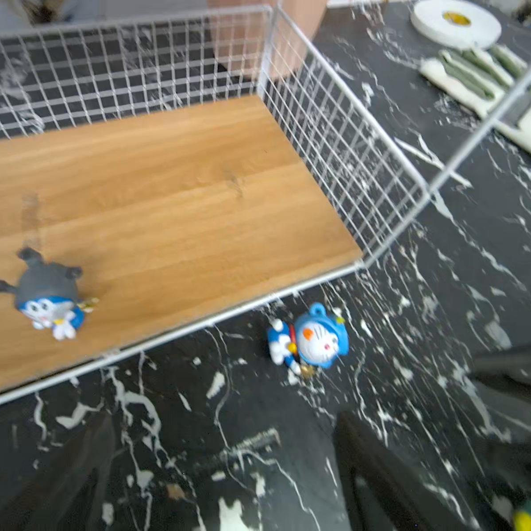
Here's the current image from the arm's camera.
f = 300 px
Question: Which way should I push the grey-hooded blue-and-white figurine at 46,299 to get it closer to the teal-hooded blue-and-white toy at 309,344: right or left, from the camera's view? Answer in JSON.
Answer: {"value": "right"}

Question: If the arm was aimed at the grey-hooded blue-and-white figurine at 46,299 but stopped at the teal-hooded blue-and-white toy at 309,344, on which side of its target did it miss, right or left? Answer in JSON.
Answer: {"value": "right"}

